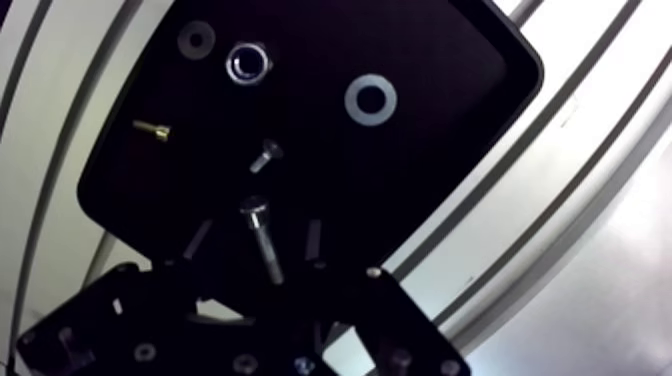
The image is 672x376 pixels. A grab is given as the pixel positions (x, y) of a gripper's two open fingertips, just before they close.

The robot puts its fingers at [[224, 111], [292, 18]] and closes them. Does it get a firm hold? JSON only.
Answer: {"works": true}

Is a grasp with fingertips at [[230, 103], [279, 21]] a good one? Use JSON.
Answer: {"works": true}

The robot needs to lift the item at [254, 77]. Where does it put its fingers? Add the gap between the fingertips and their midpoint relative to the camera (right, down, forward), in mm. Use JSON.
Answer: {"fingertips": [[237, 19], [267, 104]], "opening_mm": 41, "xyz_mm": [-35, -60, 158]}

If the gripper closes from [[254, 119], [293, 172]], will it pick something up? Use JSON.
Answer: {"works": true}

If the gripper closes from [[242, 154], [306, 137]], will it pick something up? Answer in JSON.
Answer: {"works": false, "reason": "slips"}

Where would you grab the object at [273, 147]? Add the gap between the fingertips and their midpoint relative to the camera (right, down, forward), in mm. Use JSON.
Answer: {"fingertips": [[214, 179], [319, 123]], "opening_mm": 57, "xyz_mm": [-31, -22, 176]}

